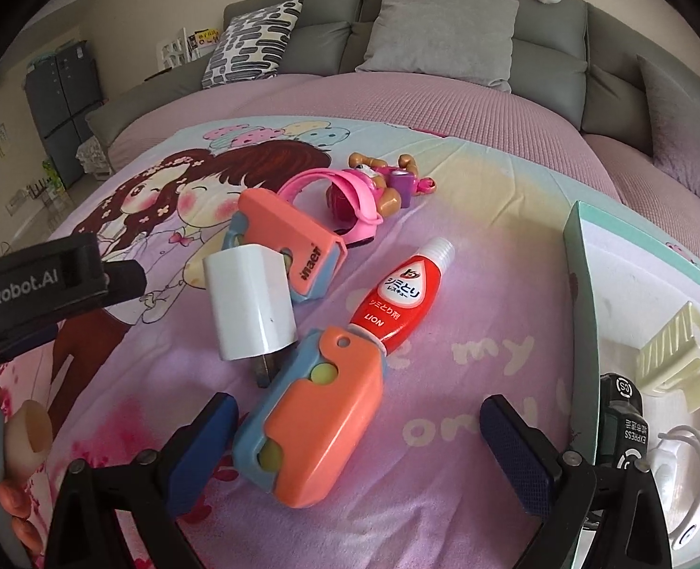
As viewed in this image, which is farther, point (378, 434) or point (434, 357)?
point (434, 357)

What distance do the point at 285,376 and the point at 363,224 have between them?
0.271ft

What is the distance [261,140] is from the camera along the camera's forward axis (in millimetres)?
294

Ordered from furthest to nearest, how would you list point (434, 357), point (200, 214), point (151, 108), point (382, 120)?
point (151, 108) → point (382, 120) → point (200, 214) → point (434, 357)

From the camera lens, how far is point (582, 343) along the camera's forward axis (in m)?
0.106

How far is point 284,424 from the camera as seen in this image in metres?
0.091

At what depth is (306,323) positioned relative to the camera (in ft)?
0.464

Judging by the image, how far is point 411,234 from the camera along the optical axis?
0.580ft

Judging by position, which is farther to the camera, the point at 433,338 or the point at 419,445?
the point at 433,338

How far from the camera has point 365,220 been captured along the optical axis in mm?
142

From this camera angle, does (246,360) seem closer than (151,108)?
Yes

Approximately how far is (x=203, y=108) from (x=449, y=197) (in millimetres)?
761

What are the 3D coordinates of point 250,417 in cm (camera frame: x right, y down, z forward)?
(-3.8, 4.8, 9.6)

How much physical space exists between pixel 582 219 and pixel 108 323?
33.7 centimetres

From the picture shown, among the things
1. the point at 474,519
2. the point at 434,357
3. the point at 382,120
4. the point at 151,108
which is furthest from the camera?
the point at 151,108

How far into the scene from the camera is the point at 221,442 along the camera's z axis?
88 mm

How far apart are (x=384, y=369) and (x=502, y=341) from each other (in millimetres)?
62

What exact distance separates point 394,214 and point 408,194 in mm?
17

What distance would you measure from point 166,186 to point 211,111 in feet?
1.682

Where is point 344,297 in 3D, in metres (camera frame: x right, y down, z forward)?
(-0.003, 0.007, 0.150)

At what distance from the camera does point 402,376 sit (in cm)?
12.1

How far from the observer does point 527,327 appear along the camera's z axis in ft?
0.424

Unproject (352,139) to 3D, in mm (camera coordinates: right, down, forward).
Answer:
(2, -151, 277)
